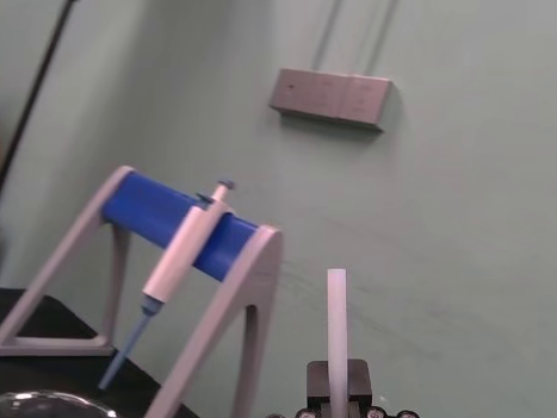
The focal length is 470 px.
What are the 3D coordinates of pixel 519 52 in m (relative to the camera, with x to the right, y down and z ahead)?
(0.386, -0.251, 0.723)

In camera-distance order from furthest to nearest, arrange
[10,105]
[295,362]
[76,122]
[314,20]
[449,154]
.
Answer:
[10,105], [76,122], [314,20], [295,362], [449,154]

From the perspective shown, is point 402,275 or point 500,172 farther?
point 402,275

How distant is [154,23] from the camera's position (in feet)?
4.496

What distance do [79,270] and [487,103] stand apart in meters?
1.146

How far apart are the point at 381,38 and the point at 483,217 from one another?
1.320 feet

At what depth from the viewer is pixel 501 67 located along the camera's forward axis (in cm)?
73.6

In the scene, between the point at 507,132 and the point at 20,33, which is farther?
the point at 20,33

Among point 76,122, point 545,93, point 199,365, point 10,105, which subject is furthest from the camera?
point 10,105

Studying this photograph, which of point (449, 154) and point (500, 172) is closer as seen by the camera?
point (500, 172)

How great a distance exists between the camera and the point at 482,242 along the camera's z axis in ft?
2.316

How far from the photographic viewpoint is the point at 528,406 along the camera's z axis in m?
0.626

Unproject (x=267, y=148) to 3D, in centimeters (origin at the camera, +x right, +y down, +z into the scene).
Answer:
(-2.2, -13.1, 101.2)

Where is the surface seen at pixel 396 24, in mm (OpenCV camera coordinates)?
(224, -351, 872)

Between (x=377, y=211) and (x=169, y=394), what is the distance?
0.502m

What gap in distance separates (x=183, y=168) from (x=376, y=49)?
54.6cm

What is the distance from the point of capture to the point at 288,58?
3.356 feet

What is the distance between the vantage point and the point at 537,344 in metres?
0.634

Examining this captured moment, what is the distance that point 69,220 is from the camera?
1.437 metres

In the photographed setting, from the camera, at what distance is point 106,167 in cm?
137.3

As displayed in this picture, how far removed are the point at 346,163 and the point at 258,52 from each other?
1.257ft

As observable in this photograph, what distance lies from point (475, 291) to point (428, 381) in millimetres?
159

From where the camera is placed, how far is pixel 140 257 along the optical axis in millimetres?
1189
